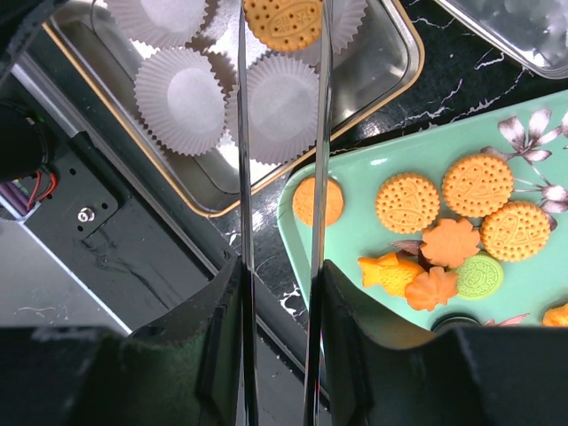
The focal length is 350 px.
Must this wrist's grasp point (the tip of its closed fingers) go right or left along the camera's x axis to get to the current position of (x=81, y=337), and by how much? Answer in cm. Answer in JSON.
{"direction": "left", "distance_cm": 1.8}

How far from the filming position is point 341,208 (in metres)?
0.282

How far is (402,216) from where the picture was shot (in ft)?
0.891

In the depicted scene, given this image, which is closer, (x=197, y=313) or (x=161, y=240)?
(x=197, y=313)

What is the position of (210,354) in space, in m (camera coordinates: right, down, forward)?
(-0.015, 0.027, 0.069)

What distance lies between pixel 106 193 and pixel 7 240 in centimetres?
14.6

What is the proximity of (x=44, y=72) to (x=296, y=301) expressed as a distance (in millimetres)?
309

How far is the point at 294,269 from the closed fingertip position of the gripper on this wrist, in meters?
0.155

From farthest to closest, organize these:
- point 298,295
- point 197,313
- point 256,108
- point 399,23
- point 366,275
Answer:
point 298,295, point 366,275, point 256,108, point 399,23, point 197,313

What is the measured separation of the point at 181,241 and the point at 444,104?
0.840 ft

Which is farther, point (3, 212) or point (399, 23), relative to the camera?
point (3, 212)

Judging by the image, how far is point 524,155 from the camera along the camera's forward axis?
0.824 ft

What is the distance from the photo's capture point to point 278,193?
0.294 meters

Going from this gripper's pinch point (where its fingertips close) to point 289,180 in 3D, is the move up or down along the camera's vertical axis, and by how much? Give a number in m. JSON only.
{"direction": "up", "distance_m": 0.048}

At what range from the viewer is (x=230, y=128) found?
253 millimetres

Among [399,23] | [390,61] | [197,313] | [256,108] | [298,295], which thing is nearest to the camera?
[197,313]

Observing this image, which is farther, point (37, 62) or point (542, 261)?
point (37, 62)

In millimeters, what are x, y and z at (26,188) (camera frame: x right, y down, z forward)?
(-253, -27, 333)

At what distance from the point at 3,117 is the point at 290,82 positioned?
0.227 meters

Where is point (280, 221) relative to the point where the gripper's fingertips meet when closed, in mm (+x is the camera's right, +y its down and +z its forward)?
(-4, -16, 136)

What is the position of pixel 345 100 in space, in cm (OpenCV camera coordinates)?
(4.3, -8.6, 25.7)

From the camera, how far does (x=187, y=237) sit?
34.3 cm

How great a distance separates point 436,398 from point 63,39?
0.935 ft

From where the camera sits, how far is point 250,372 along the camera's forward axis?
12.5cm

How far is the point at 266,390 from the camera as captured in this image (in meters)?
0.382

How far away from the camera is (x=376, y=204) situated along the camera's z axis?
274mm

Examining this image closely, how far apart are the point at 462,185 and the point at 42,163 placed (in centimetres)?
35.2
